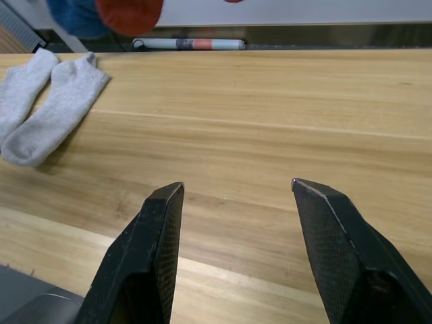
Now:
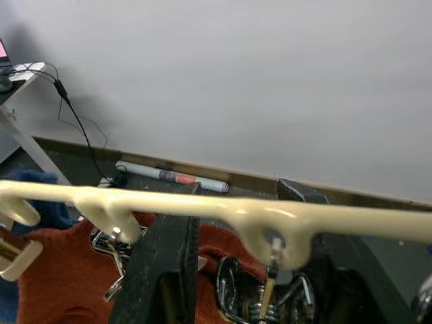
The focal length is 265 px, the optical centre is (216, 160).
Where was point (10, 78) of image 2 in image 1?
out of view
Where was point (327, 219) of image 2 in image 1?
moved
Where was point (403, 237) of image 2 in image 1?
on the gripper
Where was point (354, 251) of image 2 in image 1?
on the gripper
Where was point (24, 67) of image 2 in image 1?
out of view
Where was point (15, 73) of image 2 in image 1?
out of view
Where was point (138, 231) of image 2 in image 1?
on the gripper
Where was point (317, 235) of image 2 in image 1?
on the gripper
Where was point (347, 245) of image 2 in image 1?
on the gripper
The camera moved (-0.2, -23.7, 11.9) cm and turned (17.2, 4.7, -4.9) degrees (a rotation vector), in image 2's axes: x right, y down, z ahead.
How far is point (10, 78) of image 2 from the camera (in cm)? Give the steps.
In image 1: out of view, so can't triangulate
Estimated depth ≈ 88.0 cm
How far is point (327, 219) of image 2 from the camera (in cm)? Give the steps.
In image 1: it moved, so can't triangulate
Estimated depth ≈ 6.9 cm
